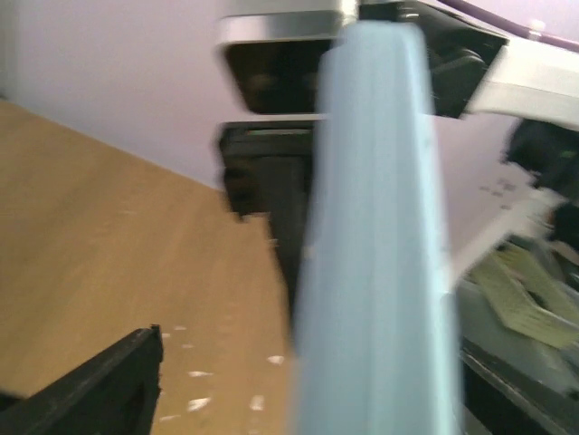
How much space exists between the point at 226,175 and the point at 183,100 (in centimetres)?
57.1

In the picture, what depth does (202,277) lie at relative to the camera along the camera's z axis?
0.526 m

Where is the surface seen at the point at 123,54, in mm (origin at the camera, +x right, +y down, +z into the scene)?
(-295, -298, 630)

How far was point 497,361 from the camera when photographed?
0.070 meters

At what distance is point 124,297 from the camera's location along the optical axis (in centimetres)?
44.4

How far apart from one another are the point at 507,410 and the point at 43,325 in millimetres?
444

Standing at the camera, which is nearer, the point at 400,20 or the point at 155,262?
the point at 400,20

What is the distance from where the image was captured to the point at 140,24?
1.972 feet

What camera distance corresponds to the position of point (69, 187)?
21.31 inches

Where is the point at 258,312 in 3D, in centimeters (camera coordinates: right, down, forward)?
(-4.4, 13.4, 52.4)

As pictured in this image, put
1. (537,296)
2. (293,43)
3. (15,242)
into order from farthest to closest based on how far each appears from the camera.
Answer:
(537,296) → (15,242) → (293,43)

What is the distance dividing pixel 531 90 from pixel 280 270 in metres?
0.267

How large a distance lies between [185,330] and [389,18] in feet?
1.396

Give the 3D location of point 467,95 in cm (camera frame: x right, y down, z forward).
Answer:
(11.6, -8.2, 22.9)

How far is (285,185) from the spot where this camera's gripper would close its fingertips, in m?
0.070

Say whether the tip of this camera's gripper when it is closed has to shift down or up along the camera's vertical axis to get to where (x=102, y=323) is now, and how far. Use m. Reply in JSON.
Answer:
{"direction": "down", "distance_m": 0.084}

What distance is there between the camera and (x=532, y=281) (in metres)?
0.930

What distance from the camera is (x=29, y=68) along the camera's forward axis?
647mm

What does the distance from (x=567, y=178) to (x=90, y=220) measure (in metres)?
0.595

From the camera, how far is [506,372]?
65 mm

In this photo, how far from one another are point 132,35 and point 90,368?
0.685m

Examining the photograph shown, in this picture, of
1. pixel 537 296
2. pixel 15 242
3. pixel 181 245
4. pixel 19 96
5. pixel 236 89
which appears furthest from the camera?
pixel 537 296

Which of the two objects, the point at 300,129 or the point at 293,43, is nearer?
the point at 293,43

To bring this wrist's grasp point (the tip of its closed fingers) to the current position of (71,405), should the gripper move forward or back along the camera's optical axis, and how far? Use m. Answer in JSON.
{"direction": "back", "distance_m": 0.036}

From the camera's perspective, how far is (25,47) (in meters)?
0.628

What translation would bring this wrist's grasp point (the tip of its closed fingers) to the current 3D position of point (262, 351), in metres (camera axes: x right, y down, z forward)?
(-0.035, 0.140, 0.381)

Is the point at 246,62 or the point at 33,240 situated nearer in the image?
the point at 246,62
